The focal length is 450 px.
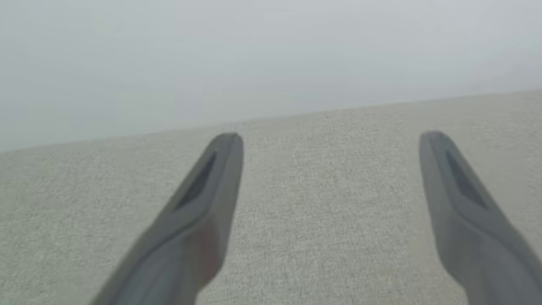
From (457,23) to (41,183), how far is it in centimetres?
53.7

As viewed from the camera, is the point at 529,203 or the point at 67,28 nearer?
the point at 529,203

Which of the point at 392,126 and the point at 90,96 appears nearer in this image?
the point at 392,126

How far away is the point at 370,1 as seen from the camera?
0.576m

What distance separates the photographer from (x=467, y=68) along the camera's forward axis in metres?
0.645

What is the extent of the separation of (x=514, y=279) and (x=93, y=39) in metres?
0.603

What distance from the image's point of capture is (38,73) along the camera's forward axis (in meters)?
0.609

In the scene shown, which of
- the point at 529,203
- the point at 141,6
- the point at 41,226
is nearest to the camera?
the point at 529,203

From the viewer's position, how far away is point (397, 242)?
29.1 centimetres

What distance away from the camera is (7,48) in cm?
58.7

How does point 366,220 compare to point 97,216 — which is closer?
point 366,220

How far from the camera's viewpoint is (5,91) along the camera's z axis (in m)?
0.619

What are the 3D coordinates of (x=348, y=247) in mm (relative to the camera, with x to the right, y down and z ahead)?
(51, 62, 294)

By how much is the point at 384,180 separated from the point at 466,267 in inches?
10.94

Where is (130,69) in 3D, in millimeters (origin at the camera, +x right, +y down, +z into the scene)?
(-179, -109, 612)

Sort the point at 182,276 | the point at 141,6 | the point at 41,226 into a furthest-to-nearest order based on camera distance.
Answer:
1. the point at 141,6
2. the point at 41,226
3. the point at 182,276

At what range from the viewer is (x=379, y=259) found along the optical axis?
0.929 ft

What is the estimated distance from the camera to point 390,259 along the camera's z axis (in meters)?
0.282

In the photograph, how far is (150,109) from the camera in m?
0.647

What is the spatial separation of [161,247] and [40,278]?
0.268m

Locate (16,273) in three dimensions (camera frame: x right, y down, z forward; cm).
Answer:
(-15.9, 7.6, 31.7)

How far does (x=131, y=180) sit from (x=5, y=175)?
121 millimetres

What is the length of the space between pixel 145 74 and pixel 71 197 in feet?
0.891
